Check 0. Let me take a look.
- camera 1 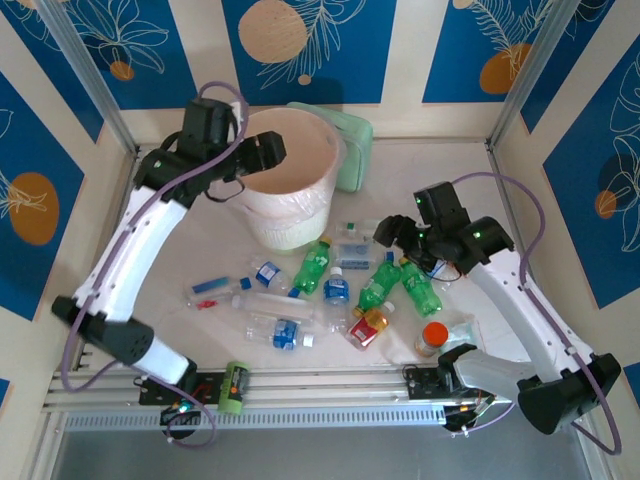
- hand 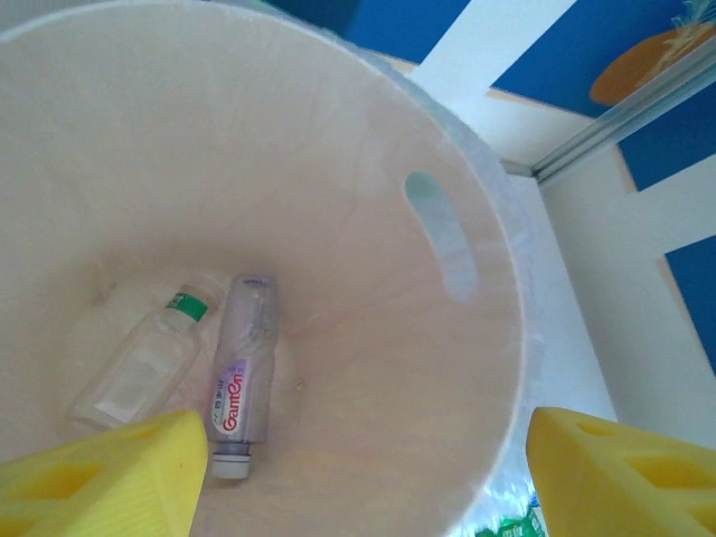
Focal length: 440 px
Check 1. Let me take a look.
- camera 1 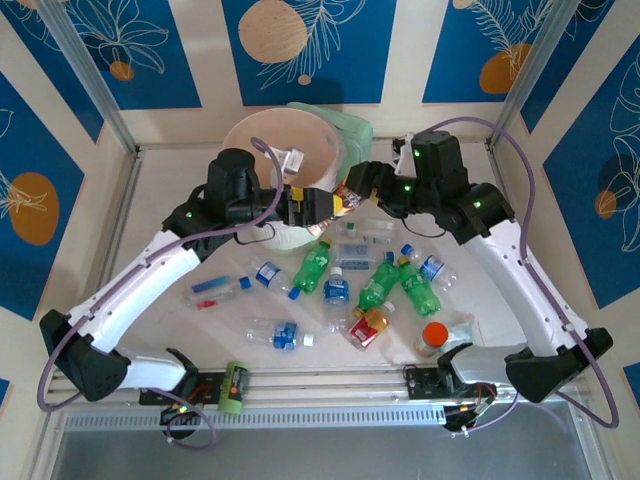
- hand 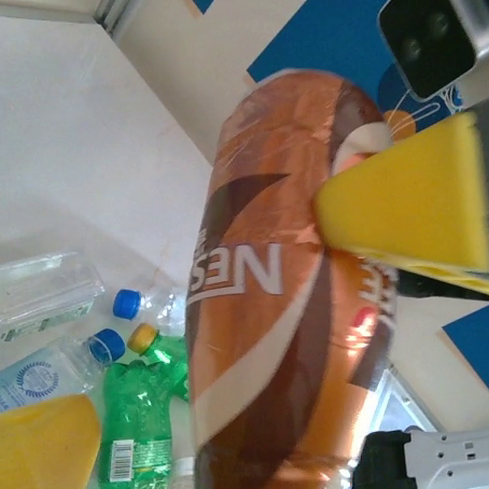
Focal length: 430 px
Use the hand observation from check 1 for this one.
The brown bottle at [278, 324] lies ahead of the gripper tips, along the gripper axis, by 1.5 centimeters.
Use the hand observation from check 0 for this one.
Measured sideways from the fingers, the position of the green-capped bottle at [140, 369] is 18.9 centimeters to the left.
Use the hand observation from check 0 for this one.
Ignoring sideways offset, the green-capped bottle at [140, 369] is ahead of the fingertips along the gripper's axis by 22.7 centimeters.
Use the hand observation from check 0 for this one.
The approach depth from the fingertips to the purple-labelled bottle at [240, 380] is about 23.8 centimeters.
